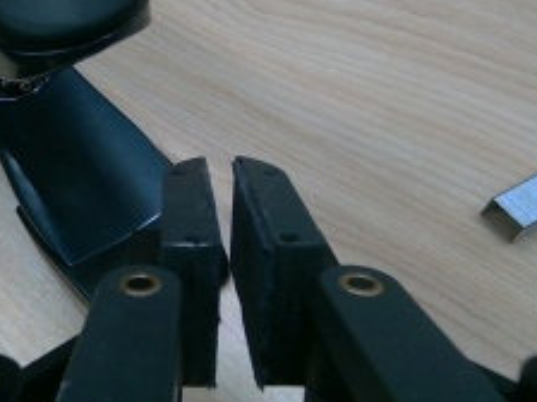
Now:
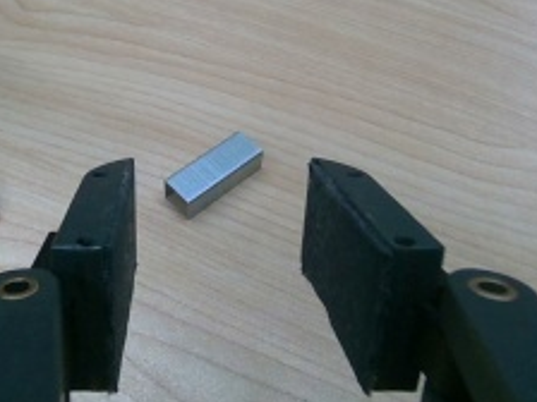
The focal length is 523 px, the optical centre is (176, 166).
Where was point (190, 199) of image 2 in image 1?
[525, 225]
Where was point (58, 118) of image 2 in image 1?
[347, 108]
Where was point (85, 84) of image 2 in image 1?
[371, 75]
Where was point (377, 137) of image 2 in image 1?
out of view
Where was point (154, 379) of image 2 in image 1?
out of view
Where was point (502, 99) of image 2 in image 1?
out of view
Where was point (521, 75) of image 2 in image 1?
out of view
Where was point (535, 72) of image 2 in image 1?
out of view
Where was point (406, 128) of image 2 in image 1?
out of view
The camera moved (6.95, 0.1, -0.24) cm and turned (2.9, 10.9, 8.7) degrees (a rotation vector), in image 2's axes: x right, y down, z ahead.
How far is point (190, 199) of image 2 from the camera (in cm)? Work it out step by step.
Same point in image 1: (525, 225)
Lens distortion: small
With the camera's turn undone = (525, 225) rotated by (-2.9, -10.9, -8.7) degrees = (404, 203)
Shift in x = 404 − 190 = 214 px
Pixels from centre = 404 − 176 = 228 px
Depth = (focal length × move right − pixels from centre × move ahead) ÷ shift = (523 × 6.95 − 228 × (-0.24)) ÷ 214 = (3634.85 − (-54.72)) ÷ 214 = 3689.57 ÷ 214 = 17.2 cm
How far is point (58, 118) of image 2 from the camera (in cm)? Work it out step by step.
Same point in image 1: (347, 108)
Lens distortion: small
With the camera's turn undone = (347, 108) rotated by (-2.9, -10.9, -8.7) degrees = (234, 120)
Shift in x = 234 − 58 = 176 px
Pixels from centre = 234 − 176 = 58 px
Depth = (focal length × move right − pixels from centre × move ahead) ÷ shift = (523 × 6.95 − 58 × (-0.24)) ÷ 176 = (3634.85 − (-13.92)) ÷ 176 = 3648.77 ÷ 176 = 20.7 cm
